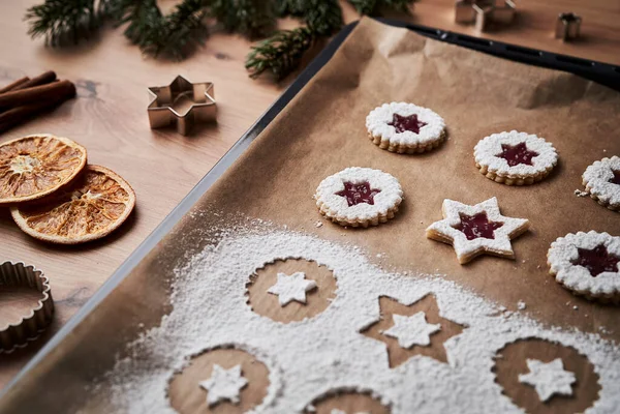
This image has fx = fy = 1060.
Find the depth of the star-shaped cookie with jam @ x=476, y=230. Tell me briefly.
Looks like 59.0 centimetres.
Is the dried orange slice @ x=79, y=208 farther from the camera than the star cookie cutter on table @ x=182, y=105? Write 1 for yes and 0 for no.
0
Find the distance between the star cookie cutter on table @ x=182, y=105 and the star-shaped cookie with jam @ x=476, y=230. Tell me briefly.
22.0 centimetres
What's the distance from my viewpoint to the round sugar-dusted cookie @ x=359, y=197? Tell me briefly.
Depth: 60.8 centimetres.
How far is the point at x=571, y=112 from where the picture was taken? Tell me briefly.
The depth is 66.4 centimetres.
